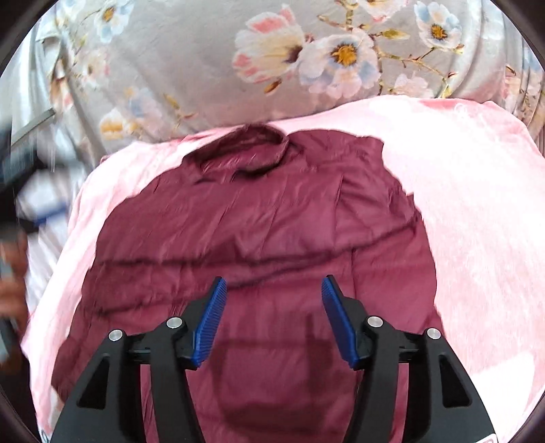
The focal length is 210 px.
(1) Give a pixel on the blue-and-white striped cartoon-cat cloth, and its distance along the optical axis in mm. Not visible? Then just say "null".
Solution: null
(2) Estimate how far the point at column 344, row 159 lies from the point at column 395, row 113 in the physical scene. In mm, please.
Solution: 311
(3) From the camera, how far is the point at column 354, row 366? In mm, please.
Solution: 61
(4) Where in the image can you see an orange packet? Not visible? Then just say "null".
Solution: null
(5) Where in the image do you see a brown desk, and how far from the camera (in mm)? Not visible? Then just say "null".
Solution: null
